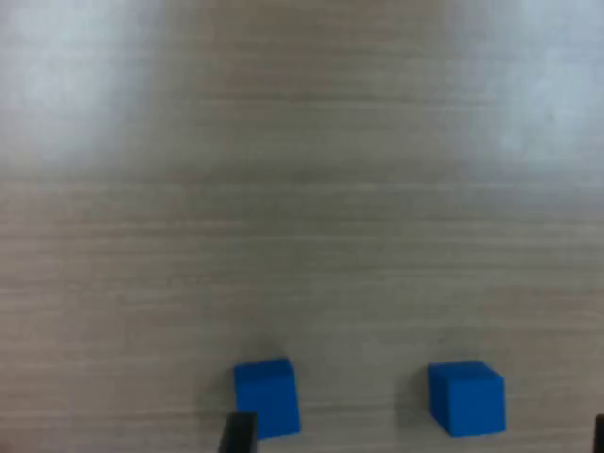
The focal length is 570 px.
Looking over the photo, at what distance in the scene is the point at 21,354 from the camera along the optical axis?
0.251 metres

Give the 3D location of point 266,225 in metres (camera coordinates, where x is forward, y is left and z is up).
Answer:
(0.262, 0.016, 0.001)

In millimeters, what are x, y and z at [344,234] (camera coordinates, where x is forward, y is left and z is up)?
(267, -20, -3)

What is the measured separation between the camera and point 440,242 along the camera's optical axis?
0.273m

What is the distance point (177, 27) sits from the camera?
251 mm

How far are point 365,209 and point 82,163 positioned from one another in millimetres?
126

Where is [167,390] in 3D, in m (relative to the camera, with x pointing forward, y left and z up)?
(0.260, 0.060, -0.073)

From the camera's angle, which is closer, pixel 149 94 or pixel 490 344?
pixel 149 94

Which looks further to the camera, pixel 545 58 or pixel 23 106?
pixel 545 58

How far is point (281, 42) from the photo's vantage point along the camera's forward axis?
25.8 centimetres

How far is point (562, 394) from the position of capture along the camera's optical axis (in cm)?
28.7

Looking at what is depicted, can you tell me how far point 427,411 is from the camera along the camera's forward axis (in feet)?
0.911

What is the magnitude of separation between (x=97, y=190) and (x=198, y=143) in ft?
0.156

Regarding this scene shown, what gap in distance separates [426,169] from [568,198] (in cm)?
7.3

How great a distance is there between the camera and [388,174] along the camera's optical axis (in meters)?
0.268

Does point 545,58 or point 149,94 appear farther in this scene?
point 545,58

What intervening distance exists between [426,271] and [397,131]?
2.64 inches

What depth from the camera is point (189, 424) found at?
263 mm

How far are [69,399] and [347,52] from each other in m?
0.197

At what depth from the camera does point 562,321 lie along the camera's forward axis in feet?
0.933

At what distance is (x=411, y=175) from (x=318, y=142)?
1.83 inches
